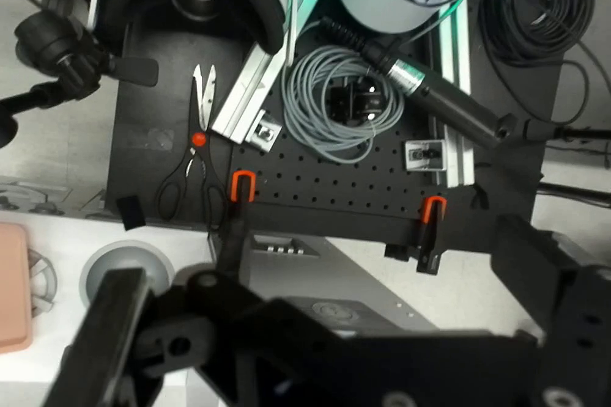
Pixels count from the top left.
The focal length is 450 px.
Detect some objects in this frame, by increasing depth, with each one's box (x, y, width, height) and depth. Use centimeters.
1. black cylindrical tool: [320, 18, 197, 131], 53.1 cm
2. gray cable coil: [282, 46, 123, 118], 55.1 cm
3. black scissors: [157, 65, 71, 164], 56.4 cm
4. gray bowl: [80, 241, 95, 65], 82.5 cm

